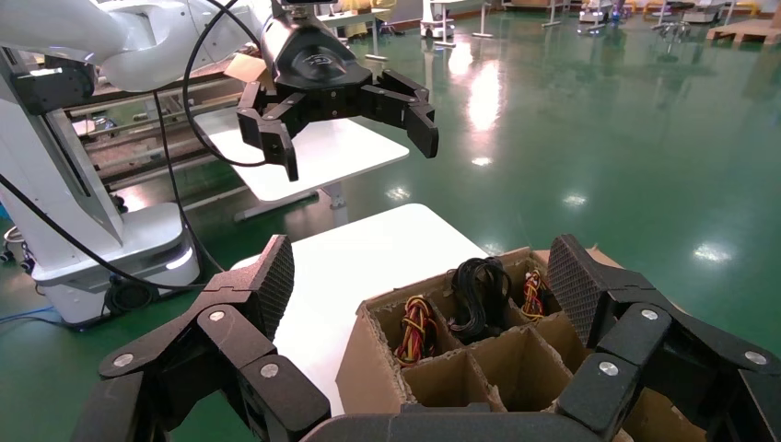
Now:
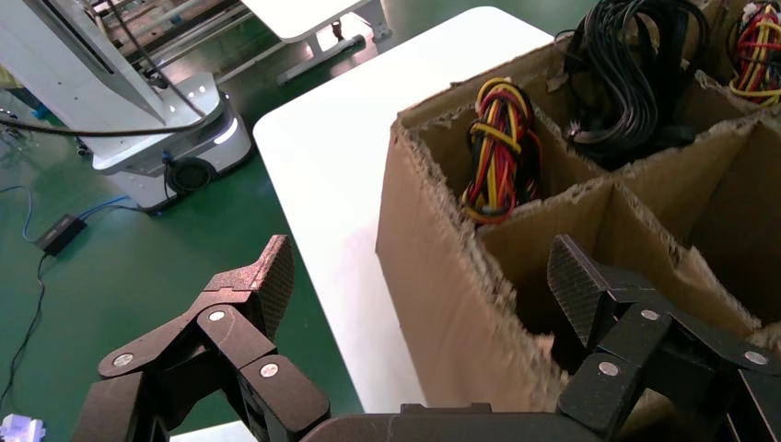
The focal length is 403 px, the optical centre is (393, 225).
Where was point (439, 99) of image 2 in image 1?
[387, 296]
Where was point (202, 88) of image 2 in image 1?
[167, 218]
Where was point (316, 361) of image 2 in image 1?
out of view
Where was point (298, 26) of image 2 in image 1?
[275, 193]
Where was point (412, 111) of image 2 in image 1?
[372, 301]
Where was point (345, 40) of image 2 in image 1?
[301, 193]
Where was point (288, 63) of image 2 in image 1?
[247, 203]
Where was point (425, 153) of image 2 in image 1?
[377, 325]
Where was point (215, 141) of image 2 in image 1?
[167, 266]
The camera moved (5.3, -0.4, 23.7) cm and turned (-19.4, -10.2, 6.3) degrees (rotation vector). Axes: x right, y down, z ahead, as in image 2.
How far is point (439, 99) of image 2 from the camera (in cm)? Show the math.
Match in image 1: (387, 296)
Lens distortion: small
Without the rotation = (387, 296) rotated by (19.4, 10.2, -6.3) degrees = (460, 154)
Parallax in y = 154 - 99 = 55 px
Pixels from centre = 154 - 225 = -71 px
Depth = (focal length · move down - pixels from centre · move ahead) / parallax = (403 · (-0.4) - (-71) · 23.7) / 55 = (-161.2 - (-1682.7)) / 55 = 1521.5 / 55 = 27.7 cm
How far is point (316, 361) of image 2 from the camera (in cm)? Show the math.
Match in image 1: out of view, so can't triangulate
Estimated depth ≈ 118.5 cm
